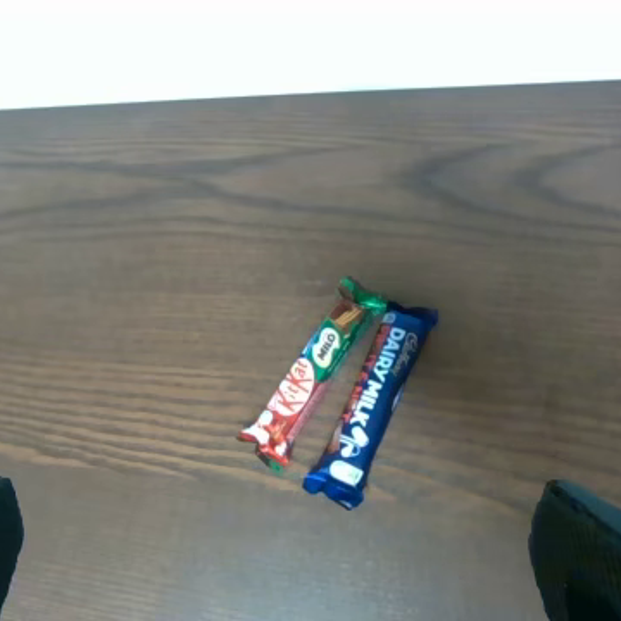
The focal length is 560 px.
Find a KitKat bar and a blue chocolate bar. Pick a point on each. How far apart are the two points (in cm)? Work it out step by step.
KitKat bar: pixel (271, 432), depth: about 37.3 cm
Blue chocolate bar: pixel (337, 476), depth: about 35.1 cm
Difference across the image: about 4.7 cm
Depth difference = 37.3 - 35.1 = 2.2 cm
Straight-line distance = sqrt(difference across the image^2 + depth difference^2) = sqrt(4.7^2 + 2.2^2) = 5.2 cm
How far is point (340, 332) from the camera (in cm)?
39.1
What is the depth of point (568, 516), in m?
0.084
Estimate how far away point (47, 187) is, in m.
0.531
